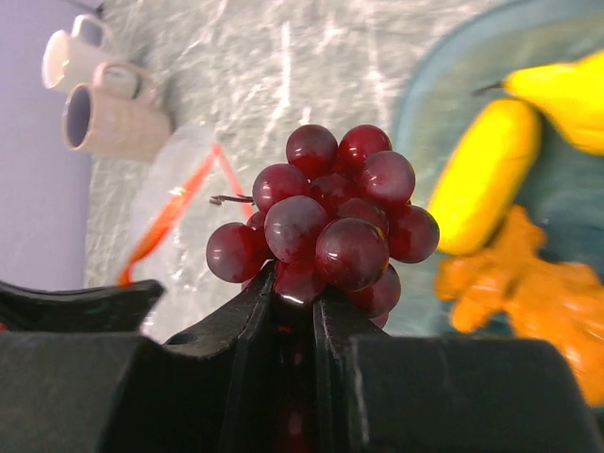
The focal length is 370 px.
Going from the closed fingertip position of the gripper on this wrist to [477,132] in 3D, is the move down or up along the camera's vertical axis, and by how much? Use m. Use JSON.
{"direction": "up", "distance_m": 0.083}

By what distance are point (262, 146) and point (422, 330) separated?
26.9 cm

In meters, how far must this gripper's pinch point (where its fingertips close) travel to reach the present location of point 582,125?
0.199

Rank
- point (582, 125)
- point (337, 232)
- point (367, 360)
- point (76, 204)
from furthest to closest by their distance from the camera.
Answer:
point (76, 204)
point (582, 125)
point (337, 232)
point (367, 360)

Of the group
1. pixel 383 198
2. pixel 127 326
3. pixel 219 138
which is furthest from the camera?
pixel 219 138

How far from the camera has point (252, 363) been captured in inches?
2.92

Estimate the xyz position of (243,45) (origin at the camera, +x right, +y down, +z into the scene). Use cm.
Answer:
(-8.4, -22.8, 47.0)

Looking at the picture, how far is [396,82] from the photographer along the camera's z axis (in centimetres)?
34.7

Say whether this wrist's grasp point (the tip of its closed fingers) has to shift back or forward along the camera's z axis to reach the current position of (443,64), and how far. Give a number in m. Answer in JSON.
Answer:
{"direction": "forward", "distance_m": 0.096}

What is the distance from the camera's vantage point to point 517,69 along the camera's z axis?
0.289 meters

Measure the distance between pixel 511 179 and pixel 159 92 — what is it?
52.4 centimetres

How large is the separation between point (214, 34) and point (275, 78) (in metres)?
0.143

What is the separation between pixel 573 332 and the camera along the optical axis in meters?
0.231

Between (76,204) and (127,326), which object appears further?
(76,204)

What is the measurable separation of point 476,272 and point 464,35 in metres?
0.163

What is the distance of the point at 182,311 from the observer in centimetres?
51.9

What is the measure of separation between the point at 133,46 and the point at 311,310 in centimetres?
68.4

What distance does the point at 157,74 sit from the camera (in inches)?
22.92

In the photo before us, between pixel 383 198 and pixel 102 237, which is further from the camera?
pixel 102 237

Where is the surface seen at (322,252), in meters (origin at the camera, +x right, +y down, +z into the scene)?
(0.004, 0.008, 0.103)

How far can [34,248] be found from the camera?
66.3cm

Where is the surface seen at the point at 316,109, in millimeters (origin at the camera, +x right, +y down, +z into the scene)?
(8, -123, 400)

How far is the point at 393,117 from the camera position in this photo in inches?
13.69

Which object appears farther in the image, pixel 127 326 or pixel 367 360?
pixel 127 326

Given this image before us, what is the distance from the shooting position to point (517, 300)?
0.256 metres

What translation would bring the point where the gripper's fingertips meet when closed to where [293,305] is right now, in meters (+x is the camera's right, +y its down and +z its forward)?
(0.001, 0.005, -0.043)

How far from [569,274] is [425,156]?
0.478ft
